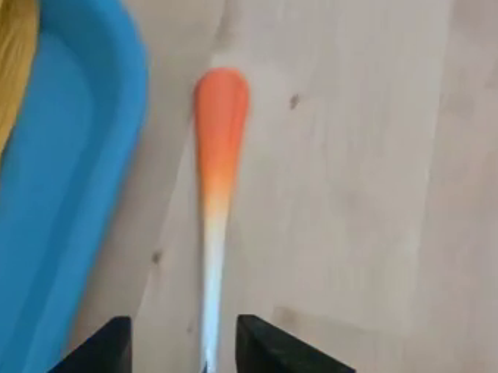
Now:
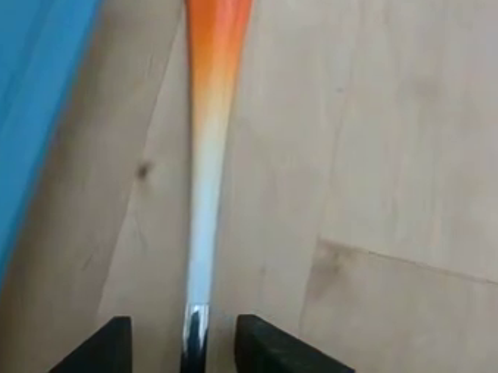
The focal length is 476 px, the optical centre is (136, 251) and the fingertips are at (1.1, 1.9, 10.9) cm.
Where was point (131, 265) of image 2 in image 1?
[149, 320]
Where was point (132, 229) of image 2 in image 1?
[150, 296]
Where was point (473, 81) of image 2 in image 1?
[383, 196]
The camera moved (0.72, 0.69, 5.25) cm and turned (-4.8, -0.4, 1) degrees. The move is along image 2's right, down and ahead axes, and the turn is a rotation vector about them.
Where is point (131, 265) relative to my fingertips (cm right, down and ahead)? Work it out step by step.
Match in image 1: (149, 320)
Lens distortion: small
Without the rotation = (149, 320) rotated by (4.8, 0.4, -1) degrees = (153, 279)
Parallax in x = 153 − 131 = 22 px
Pixels from centre = 153 − 136 = 17 px
Depth = (focal length × move right − pixels from centre × move ahead) / parallax = (476 × 0.72 − 17 × 5.25) / 22 = (342.72 − 89.25) / 22 = 253.47 / 22 = 11.5 cm
Right of the camera = (x − centre x) × depth / focal length = (131 − 136) × 11.5 / 476 = -0.1 cm
Down from the camera = (y − centre y) × depth / focal length = (265 − 251) × 11.5 / 476 = 0.3 cm
Offset = (right, down, depth) − fingertips = (-0.1, 0.3, 11.5) − (1.1, 1.9, 10.9) = (-1.2, -1.6, 0.6) cm
Between the fingers? maybe
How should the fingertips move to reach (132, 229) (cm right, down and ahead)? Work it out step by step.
Match in image 1: (150, 296)
Lens distortion: small
Without the rotation = (150, 296) rotated by (4.8, 0.4, -1) degrees = (154, 256)
Parallax in y = 256 − 229 = 27 px
Pixels from centre = 256 − 251 = 5 px
Depth = (focal length × move down − pixels from centre × move ahead) / parallax = (476 × 0.69 − 5 × 5.25) / 27 = (328.44 − 26.25) / 27 = 302.19 / 27 = 11.2 cm
Right of the camera = (x − centre x) × depth / focal length = (132 − 136) × 11.2 / 476 = -0.1 cm
Down from the camera = (y − centre y) × depth / focal length = (229 − 251) × 11.2 / 476 = -0.5 cm
Offset = (right, down, depth) − fingertips = (-0.1, -0.5, 11.2) − (1.1, 1.9, 10.9) = (-1.2, -2.4, 0.3) cm
Between the fingers? no
